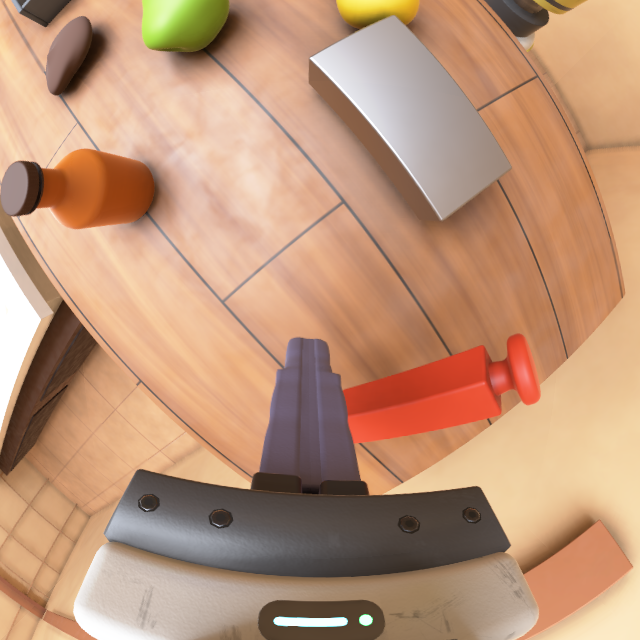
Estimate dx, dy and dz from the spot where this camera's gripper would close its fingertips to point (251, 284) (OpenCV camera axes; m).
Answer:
(-0.045, -0.045, 0.059)

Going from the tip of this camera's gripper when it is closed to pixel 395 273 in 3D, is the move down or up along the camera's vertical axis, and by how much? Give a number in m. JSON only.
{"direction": "up", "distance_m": 0.054}

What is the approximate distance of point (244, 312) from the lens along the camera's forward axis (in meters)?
0.233

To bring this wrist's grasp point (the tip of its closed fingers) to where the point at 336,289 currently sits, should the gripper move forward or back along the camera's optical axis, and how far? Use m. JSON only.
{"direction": "forward", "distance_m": 0.063}

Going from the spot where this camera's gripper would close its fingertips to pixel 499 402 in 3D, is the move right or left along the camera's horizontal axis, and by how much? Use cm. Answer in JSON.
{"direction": "right", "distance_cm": 9.7}

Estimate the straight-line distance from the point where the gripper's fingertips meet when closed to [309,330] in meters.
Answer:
0.073

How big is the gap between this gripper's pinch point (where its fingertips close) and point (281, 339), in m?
0.078

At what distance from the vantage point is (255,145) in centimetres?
19.1

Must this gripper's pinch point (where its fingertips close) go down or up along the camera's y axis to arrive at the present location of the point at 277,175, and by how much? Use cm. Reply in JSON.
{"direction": "up", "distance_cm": 12.1}

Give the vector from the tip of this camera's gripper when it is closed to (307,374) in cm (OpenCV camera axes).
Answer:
(0.2, 0.5, -4.1)

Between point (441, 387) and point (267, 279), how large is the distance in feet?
0.479

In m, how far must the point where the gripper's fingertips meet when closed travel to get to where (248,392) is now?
0.115

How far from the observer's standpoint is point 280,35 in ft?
0.523

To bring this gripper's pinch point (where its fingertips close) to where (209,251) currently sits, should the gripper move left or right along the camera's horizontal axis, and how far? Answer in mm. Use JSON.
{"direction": "left", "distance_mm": 77}

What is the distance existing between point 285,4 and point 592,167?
128.5 centimetres

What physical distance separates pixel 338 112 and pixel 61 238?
0.854ft

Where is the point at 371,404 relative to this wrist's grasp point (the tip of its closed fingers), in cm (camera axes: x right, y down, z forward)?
(3.7, 3.1, 0.1)

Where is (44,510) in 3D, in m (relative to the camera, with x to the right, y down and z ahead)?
(-1.973, 1.364, 1.213)

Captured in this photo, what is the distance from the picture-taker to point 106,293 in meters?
0.221

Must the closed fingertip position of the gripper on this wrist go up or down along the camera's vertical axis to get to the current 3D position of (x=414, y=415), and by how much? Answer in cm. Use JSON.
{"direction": "down", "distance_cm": 3.3}
